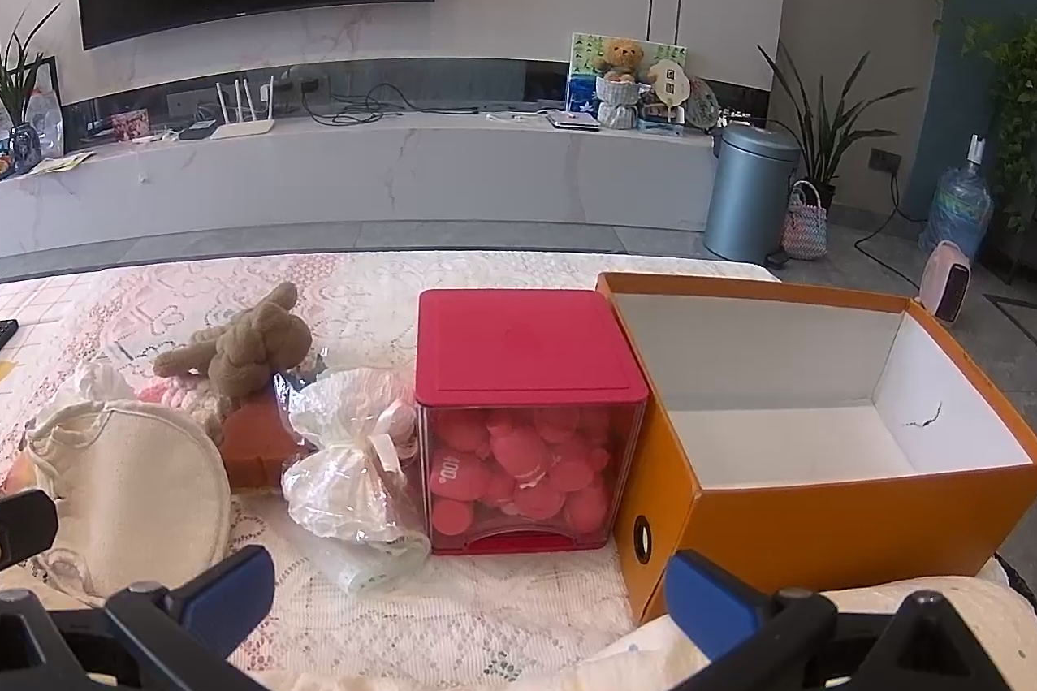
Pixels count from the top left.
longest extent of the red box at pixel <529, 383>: 16.7 centimeters.
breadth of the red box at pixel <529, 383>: 11.6 centimeters.
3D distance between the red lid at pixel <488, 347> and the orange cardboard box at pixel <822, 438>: 32.6 centimeters.
